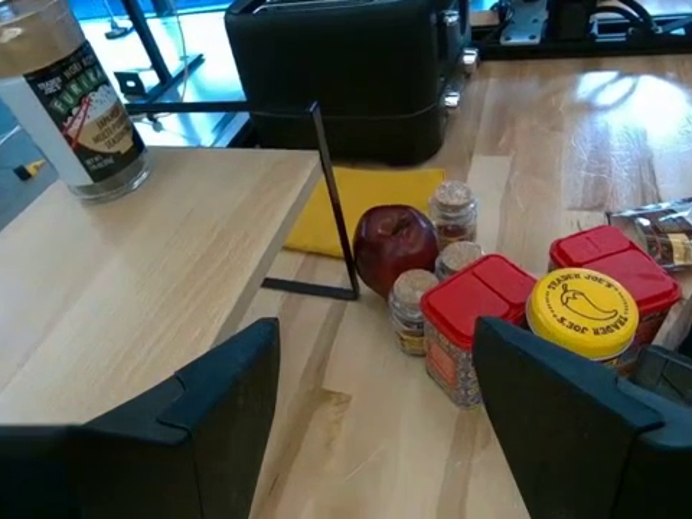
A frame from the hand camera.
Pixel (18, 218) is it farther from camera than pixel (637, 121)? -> no
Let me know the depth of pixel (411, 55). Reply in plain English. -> 44.1 cm, roughly.
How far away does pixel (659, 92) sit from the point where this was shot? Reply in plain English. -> Close to 53.4 cm.
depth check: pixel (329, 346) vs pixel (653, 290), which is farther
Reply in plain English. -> My answer is pixel (329, 346).
